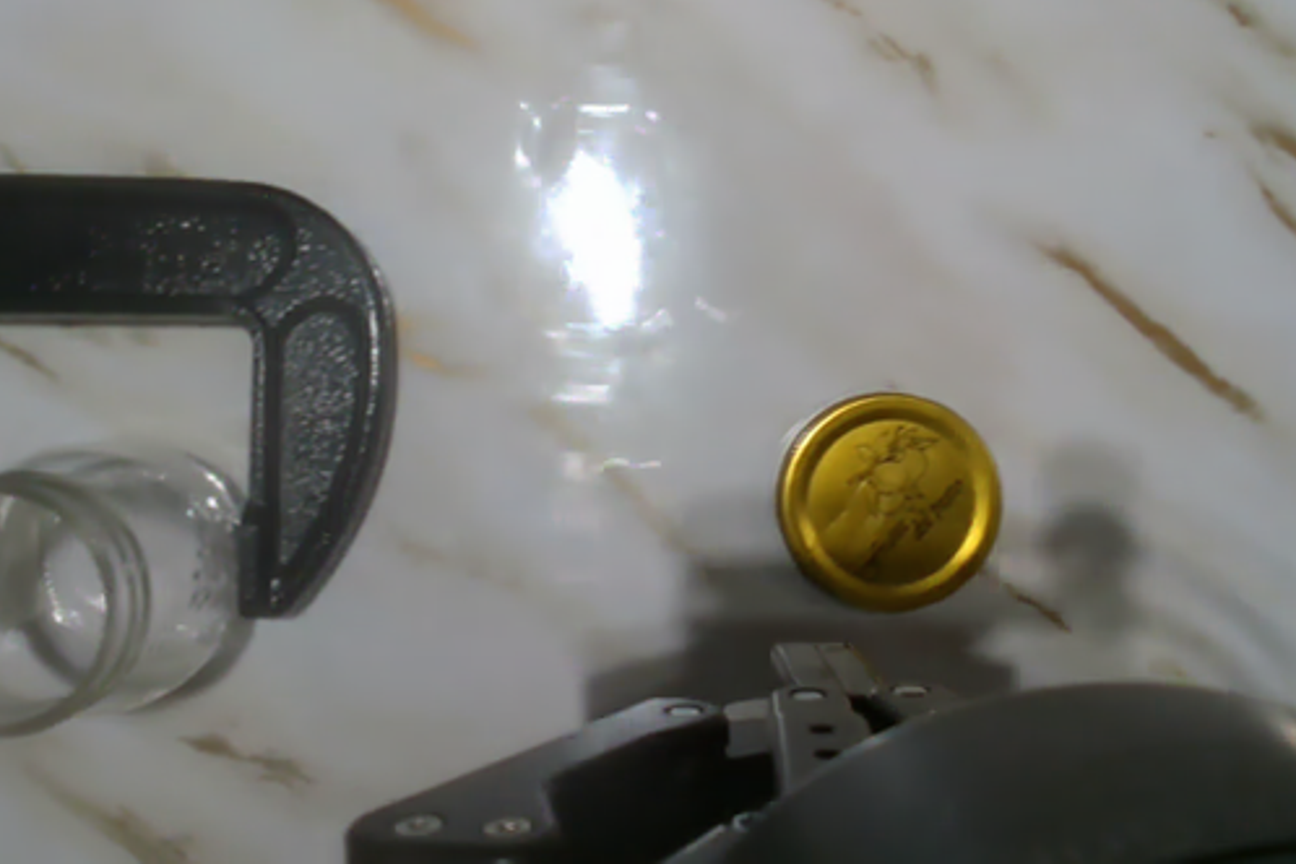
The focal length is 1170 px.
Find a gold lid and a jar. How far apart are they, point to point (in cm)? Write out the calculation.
Gold lid: at (891, 490), depth: about 37.6 cm
Jar: at (58, 573), depth: about 39.5 cm
Difference across the image: about 27.6 cm
Depth difference = 39.5 - 37.6 = 1.9 cm
Total distance = sqrt(difference across the image^2 + depth difference^2) = sqrt(27.6^2 + 1.9^2) = 27.7 cm
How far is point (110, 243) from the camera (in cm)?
38.1
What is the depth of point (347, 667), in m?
0.395
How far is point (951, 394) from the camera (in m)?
0.390
